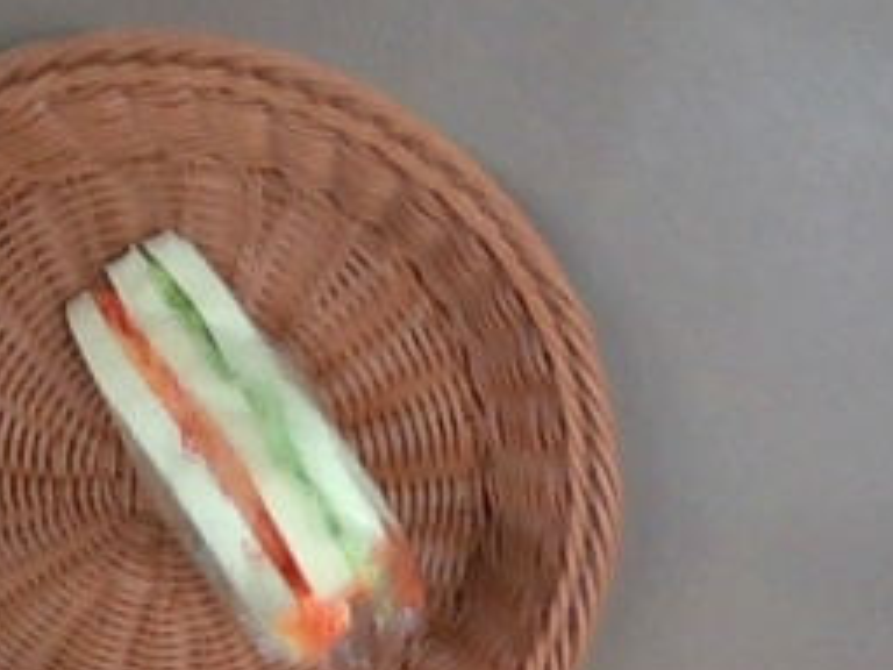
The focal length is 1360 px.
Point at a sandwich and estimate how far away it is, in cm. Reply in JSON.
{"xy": [284, 514], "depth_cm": 41.6}
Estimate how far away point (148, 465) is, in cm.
43.2
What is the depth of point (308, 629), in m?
0.426
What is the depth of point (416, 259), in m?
0.451
